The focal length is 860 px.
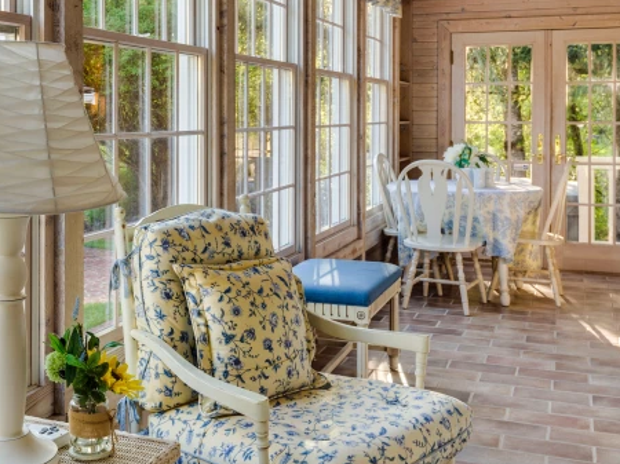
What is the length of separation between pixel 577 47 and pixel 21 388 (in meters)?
6.84

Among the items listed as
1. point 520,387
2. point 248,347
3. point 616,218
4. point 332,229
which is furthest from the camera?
point 616,218

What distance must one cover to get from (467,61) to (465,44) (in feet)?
0.49

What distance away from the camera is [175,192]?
3.53 meters

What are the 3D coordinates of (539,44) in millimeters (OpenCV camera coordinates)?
(1993, -1635, 7665)

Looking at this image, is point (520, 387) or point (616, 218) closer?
point (520, 387)

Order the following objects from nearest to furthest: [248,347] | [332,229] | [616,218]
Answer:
[248,347]
[332,229]
[616,218]

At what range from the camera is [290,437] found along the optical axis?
2132 mm

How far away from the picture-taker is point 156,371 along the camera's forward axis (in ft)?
7.75

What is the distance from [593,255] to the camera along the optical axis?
300 inches

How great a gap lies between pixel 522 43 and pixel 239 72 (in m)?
4.25

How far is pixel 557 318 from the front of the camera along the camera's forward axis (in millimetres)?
5760

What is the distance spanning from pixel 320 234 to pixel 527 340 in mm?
1399

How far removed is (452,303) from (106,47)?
12.6 feet

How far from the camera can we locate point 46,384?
2.59 metres

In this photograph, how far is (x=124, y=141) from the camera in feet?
10.2

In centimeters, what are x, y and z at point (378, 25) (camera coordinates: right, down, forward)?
(56, -171, 716)

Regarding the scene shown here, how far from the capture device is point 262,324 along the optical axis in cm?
237

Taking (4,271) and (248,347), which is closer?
(4,271)

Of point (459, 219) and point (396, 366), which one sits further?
point (459, 219)

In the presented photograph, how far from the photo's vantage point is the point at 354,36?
6.29 meters

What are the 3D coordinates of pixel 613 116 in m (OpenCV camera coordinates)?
(2.58, -0.99, 7.54)

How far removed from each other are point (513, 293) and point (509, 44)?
246 centimetres
